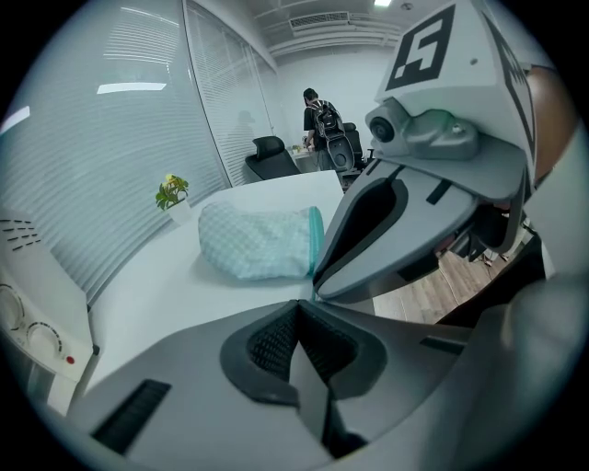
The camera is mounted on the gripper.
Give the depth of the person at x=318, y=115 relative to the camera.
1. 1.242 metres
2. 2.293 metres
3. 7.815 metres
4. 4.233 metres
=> 1
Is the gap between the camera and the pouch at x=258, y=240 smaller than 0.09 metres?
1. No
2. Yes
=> 1
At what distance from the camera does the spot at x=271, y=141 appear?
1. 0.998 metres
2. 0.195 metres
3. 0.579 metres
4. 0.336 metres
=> 1
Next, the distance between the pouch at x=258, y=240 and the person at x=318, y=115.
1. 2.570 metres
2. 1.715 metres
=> 2
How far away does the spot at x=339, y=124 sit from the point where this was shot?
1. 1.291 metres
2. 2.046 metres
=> 1
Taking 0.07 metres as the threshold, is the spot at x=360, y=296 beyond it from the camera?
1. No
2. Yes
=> 2
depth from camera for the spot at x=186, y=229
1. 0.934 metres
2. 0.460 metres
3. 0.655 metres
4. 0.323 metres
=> 4
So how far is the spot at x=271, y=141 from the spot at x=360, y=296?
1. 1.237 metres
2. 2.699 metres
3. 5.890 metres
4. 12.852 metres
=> 1
